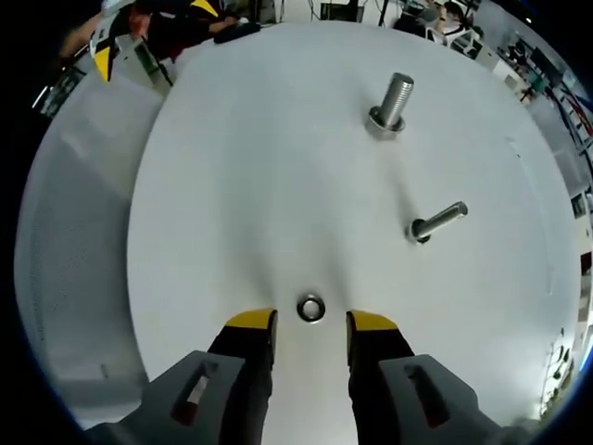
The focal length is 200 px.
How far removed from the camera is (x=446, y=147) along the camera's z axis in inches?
6.46

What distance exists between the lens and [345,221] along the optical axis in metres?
0.143

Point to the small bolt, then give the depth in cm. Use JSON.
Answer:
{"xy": [436, 221], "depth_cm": 10.8}

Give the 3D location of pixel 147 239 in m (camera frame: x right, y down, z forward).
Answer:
(-0.147, 0.012, 0.143)

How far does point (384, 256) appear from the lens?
0.444 ft

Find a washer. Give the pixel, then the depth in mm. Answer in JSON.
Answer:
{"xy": [311, 307], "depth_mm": 127}

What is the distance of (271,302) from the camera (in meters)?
0.128

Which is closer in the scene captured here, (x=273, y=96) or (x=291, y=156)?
(x=291, y=156)

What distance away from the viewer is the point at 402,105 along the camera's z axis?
12.4 cm

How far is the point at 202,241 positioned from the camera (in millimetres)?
141

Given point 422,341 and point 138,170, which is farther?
point 138,170

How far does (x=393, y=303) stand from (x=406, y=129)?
0.171 metres

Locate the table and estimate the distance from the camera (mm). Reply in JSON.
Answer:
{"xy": [233, 185], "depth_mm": 154}

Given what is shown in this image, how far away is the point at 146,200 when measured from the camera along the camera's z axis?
15.4cm

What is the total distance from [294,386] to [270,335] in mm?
74

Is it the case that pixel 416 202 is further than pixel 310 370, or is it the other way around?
pixel 416 202

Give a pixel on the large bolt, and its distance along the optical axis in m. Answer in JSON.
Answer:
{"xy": [391, 101], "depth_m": 0.124}

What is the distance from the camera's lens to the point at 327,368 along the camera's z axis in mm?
114

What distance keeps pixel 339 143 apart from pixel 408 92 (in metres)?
0.078

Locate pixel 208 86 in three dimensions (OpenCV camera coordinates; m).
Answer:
(-0.133, -0.198, 0.201)

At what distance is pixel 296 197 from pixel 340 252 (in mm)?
53
